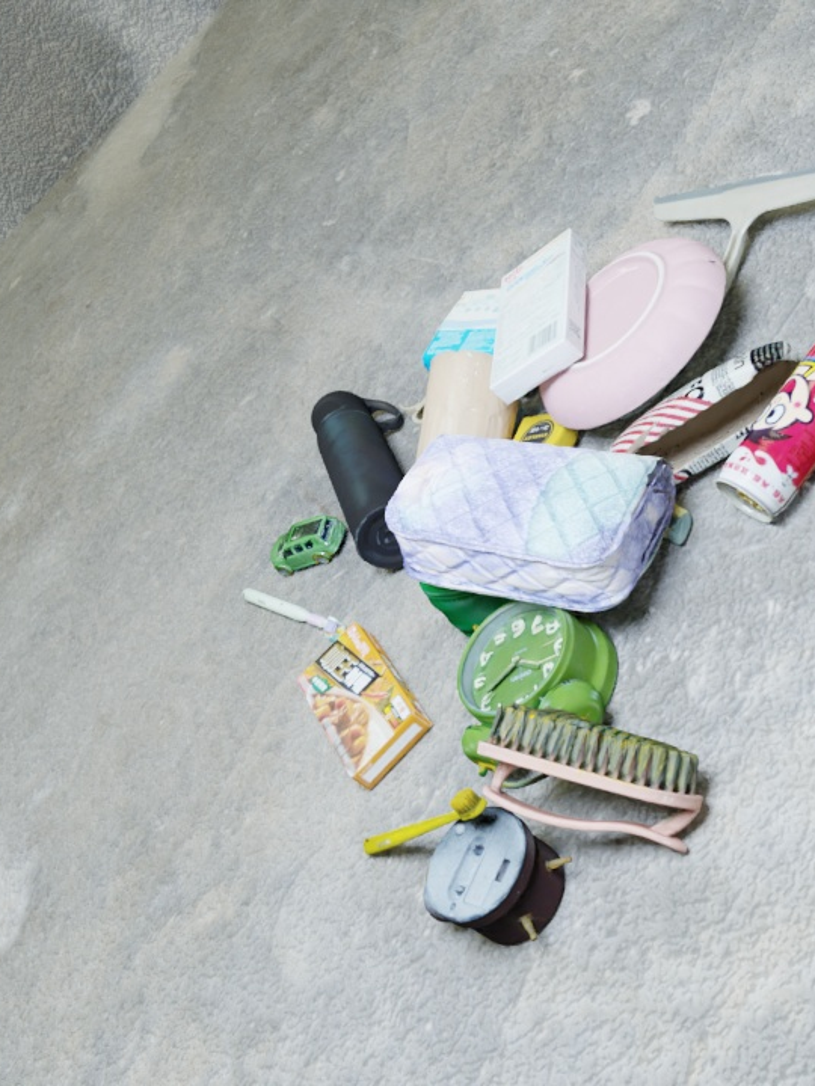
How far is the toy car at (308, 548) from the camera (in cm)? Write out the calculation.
Edge pixels: (269, 557), (346, 531)
Physical size across the view ≈ 7.9 cm
Size in the image = √((346 - 269)² + (557 - 531)²) = 81 px
Focal length ≈ 1380 px
Distance from the camera = focal length · physical size / size in the image = 1380 · 7.9 / 81 = 134.6 cm
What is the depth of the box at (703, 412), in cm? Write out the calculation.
Edge pixels: (618, 452), (783, 343)
Physical size across the view ≈ 15.2 cm
Size in the image = √((783 - 618)² + (452 - 343)²) = 198 px
Distance from the camera = focal length · physical size / size in the image = 1380 · 15.2 / 198 = 105.9 cm
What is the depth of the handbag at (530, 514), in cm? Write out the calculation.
Edge pixels: (386, 507), (663, 538)
Physical size across the view ≈ 20.8 cm
Size in the image = √((663 - 386)² + (538 - 507)²) = 279 px
Distance from the camera = focal length · physical size / size in the image = 1380 · 20.8 / 279 = 102.9 cm
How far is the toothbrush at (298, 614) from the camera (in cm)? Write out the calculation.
Edge pixels: (242, 592), (340, 630)
Physical size across the view ≈ 9.9 cm
Size in the image = √((340 - 242)² + (630 - 592)²) = 105 px
Distance from the camera = focal length · physical size / size in the image = 1380 · 9.9 / 105 = 130.1 cm
